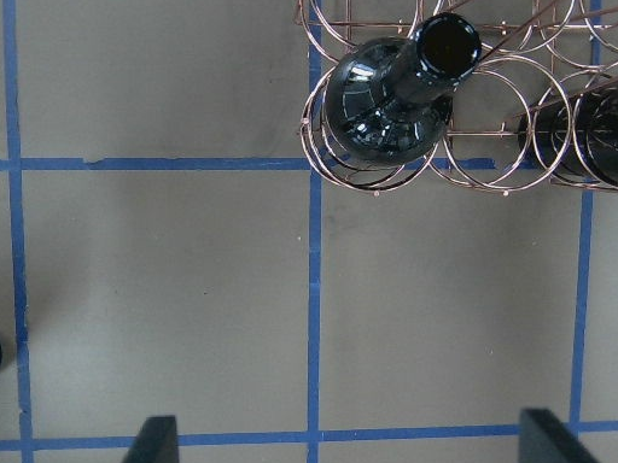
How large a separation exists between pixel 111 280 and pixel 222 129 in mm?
156

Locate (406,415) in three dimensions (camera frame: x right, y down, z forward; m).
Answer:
(0.086, 0.162, 0.497)

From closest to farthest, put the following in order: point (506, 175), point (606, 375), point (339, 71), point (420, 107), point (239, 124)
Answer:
point (420, 107), point (339, 71), point (506, 175), point (239, 124), point (606, 375)

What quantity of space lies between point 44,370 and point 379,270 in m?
0.295

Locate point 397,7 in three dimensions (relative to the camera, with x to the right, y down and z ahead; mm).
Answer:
(72, -183, 450)

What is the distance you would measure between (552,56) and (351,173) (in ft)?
0.639

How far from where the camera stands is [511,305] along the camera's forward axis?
0.490 m

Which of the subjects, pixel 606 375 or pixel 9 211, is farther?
pixel 606 375

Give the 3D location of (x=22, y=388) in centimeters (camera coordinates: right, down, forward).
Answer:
(-24.1, 13.2, 47.1)

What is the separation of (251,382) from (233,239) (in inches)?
4.95

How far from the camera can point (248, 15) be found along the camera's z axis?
0.443 metres

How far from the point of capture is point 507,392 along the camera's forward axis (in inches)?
19.70

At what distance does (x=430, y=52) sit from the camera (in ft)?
0.684

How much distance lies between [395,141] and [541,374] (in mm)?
314

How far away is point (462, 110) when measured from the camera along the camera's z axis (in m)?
0.464

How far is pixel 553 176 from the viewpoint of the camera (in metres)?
0.450

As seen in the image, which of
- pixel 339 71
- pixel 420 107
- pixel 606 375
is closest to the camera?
pixel 420 107

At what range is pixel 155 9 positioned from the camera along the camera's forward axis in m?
0.438

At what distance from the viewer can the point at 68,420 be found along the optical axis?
1.566 ft

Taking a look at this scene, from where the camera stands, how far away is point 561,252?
487mm

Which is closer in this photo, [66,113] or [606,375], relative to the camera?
[66,113]

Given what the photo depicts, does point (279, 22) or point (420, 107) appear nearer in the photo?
point (420, 107)

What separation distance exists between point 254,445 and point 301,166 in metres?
0.245
